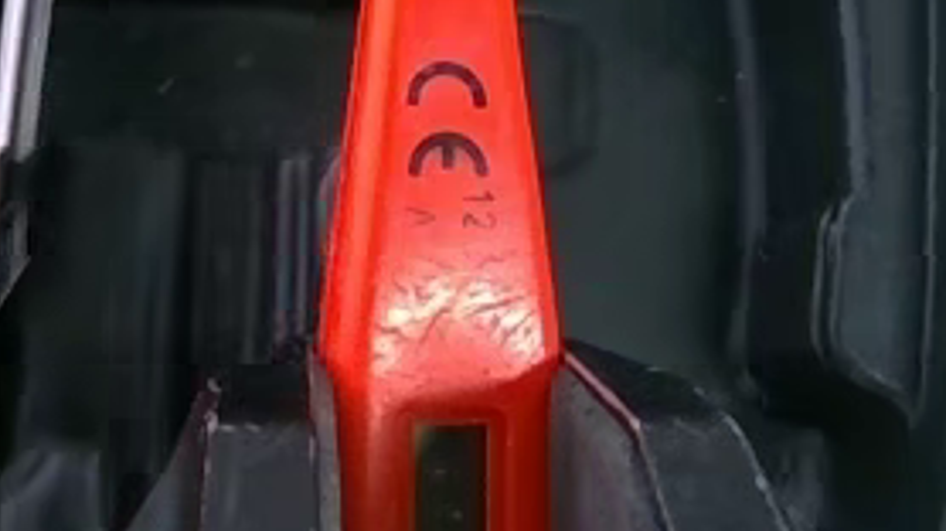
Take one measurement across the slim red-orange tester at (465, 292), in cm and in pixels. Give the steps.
Physical span ≈ 1.6 cm
Endpoints: (328, 292), (549, 292)
Apparent span = 549 − 328 = 221 px
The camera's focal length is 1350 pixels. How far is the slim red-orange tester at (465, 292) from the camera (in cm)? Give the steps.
Distance = focal length × physical span ÷ apparent span = 1350 × 1.6 ÷ 221 = 9.8 cm
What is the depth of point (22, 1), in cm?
13.4
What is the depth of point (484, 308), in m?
0.094
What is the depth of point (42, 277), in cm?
13.4
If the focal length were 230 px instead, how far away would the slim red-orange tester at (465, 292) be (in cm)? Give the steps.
Distance = focal length × physical span ÷ apparent span = 230 × 1.6 ÷ 221 = 1.7 cm
